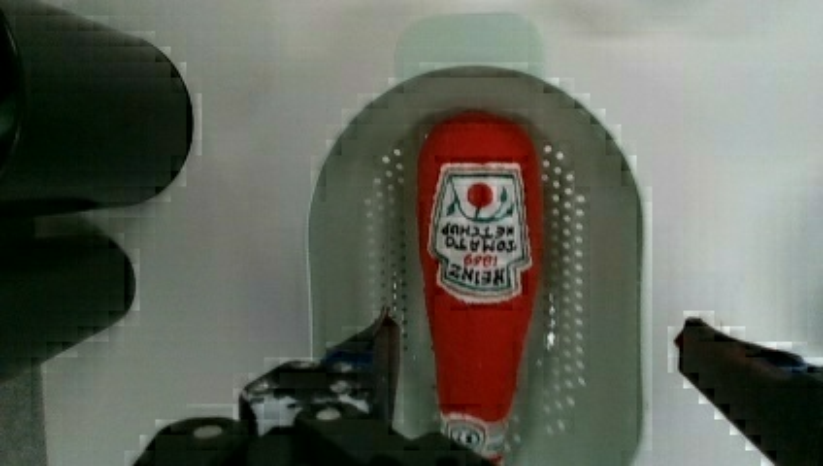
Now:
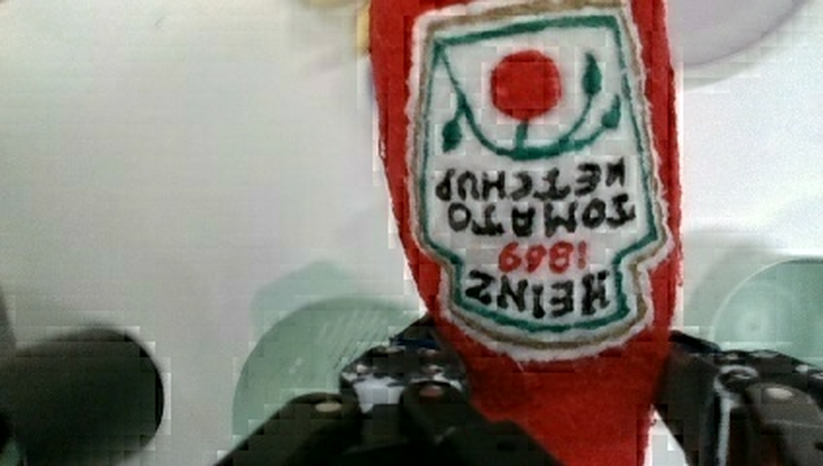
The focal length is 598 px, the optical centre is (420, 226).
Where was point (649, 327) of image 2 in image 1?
moved
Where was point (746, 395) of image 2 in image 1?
on the gripper
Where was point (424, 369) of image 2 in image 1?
on the gripper
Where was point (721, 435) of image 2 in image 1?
on the gripper
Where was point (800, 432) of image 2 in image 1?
on the gripper
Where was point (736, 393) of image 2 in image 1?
on the gripper
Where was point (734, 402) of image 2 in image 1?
on the gripper
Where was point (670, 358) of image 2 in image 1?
on the gripper
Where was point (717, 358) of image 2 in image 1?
on the gripper
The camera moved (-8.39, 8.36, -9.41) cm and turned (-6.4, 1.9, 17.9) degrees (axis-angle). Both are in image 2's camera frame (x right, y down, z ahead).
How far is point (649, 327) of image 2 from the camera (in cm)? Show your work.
Same point in image 1: it moved, so can't triangulate
Depth by eye ≈ 15.1 cm
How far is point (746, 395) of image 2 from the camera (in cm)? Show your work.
Same point in image 1: it moves with the camera, so can't triangulate
Depth by eye ≈ 11.4 cm
